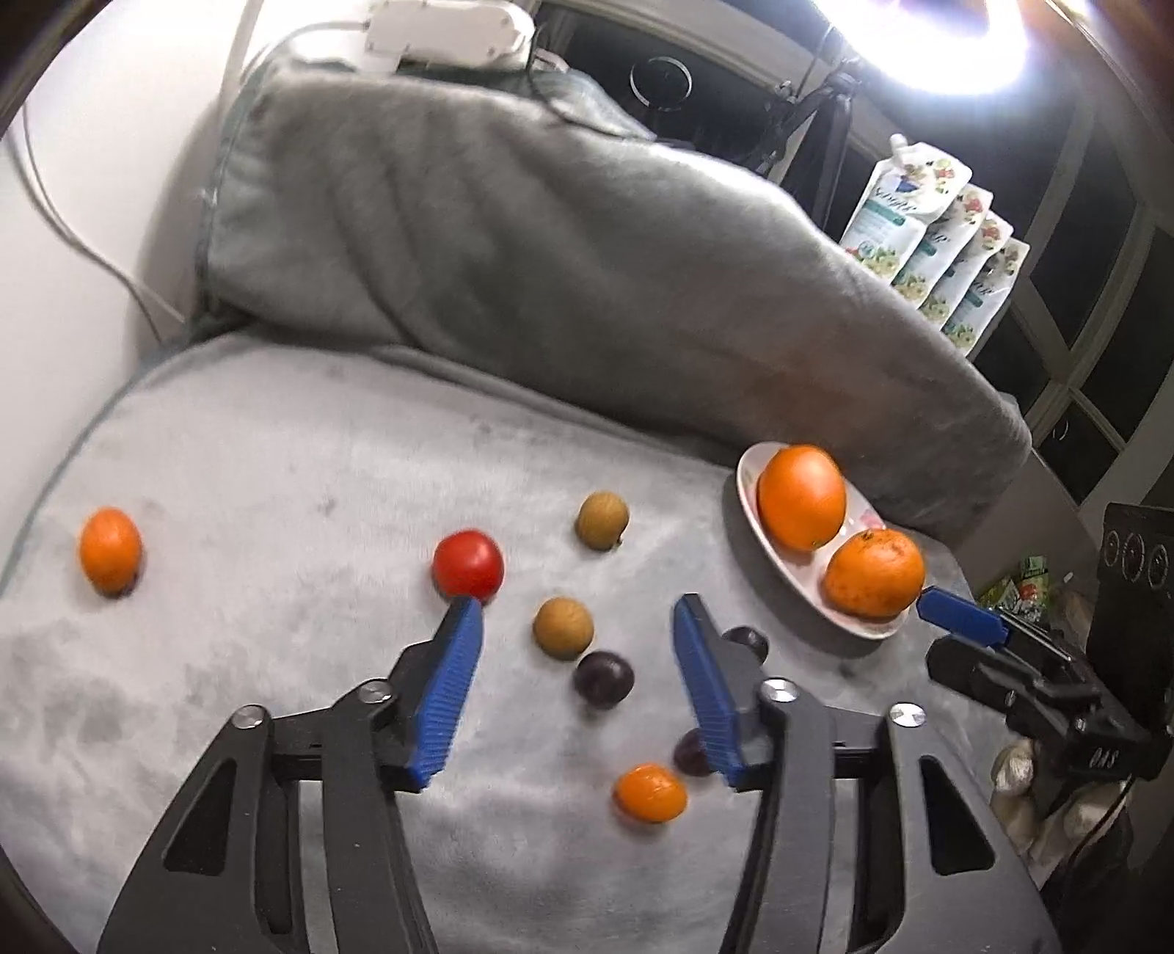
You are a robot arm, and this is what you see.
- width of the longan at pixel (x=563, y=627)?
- about 2.8 centimeters
